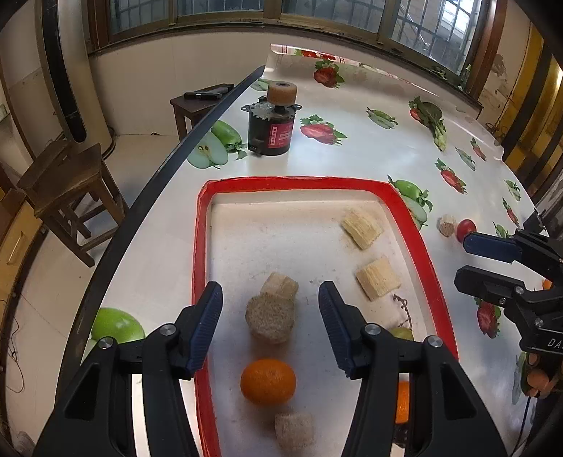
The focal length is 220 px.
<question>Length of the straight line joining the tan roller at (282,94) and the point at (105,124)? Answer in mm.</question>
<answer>~1856mm</answer>
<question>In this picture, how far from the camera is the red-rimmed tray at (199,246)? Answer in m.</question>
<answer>Estimated at 0.161m.</answer>
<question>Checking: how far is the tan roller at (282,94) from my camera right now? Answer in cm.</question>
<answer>The tan roller at (282,94) sits about 21.7cm away.</answer>
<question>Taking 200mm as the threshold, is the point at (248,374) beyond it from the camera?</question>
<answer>no</answer>
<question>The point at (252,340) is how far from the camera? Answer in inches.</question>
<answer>Roughly 5.9in.</answer>
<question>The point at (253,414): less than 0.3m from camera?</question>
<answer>yes</answer>
